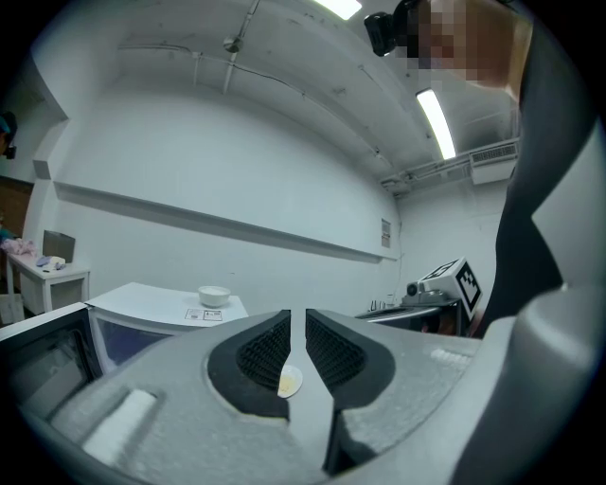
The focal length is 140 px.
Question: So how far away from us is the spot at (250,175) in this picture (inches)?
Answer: ~53.8 inches

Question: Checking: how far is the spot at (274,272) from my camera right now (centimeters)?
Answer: ~157.5 centimeters

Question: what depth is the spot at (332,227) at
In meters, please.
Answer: ~1.908 meters

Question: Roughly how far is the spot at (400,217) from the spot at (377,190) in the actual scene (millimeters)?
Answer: ~1141 millimeters

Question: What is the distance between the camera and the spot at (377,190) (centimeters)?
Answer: ~267.9 centimeters

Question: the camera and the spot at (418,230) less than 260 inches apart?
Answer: yes

